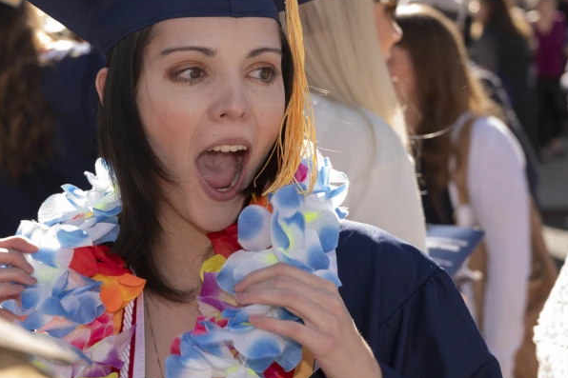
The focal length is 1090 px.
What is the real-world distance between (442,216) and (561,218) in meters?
6.67

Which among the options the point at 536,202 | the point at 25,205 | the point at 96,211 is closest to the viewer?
the point at 96,211

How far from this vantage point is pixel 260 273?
172 centimetres

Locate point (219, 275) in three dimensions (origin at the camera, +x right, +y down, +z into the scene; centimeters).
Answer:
(-11, 15, 193)

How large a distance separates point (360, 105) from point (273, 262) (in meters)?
1.08

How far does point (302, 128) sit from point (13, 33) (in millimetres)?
1672

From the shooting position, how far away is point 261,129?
2.00 m

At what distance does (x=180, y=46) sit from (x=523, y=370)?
7.63 feet

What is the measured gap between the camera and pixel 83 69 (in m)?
3.48

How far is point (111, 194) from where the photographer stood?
2.23 metres

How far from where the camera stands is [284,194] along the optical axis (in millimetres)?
1933

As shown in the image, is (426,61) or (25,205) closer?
(25,205)

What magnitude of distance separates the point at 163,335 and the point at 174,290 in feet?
0.29

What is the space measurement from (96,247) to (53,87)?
143 centimetres

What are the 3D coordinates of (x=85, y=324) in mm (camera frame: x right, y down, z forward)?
(-367, 250, 2018)

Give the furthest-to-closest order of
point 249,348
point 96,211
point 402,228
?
point 402,228, point 96,211, point 249,348

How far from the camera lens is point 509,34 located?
9047mm

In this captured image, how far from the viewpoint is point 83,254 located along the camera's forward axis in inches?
81.8

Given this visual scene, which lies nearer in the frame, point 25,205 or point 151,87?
point 151,87

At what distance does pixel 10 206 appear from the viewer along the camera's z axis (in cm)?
332

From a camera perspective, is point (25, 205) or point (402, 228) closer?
point (402, 228)

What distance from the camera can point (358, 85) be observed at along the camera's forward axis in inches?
115

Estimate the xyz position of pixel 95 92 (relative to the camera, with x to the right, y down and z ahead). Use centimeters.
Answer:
(-59, -30, 339)
